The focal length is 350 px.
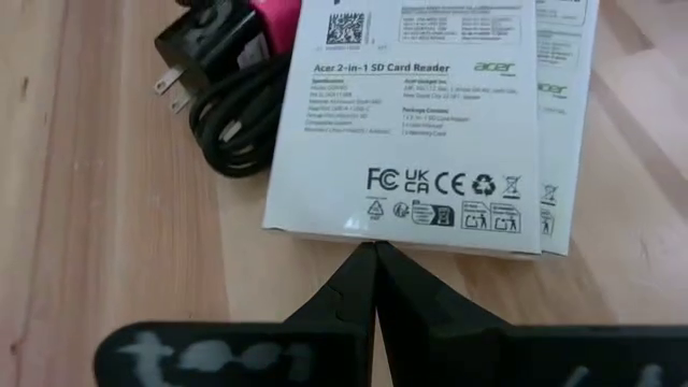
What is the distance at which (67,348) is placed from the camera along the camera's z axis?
0.407 feet

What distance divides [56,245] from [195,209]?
0.058 metres

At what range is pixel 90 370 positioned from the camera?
0.396 ft

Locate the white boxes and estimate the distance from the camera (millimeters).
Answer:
[414,118], 112 millimeters

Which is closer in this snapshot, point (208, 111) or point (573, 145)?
point (573, 145)

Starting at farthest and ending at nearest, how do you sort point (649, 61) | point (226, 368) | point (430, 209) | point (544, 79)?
1. point (649, 61)
2. point (544, 79)
3. point (430, 209)
4. point (226, 368)

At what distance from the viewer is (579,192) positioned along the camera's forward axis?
0.142m

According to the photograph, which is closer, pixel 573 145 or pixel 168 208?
pixel 573 145

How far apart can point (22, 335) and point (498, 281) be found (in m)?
0.176

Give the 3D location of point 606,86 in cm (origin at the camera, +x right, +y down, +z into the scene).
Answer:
(12.4, -5.3, 16.4)

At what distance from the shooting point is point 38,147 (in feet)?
0.533

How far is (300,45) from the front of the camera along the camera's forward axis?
12.7cm

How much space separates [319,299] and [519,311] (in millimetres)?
89

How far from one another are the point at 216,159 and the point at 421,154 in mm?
74

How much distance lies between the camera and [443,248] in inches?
4.16

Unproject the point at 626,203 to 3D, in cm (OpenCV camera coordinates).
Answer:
(11.3, 0.3, 13.9)

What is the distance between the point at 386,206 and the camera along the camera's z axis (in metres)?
0.106

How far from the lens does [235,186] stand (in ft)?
0.490
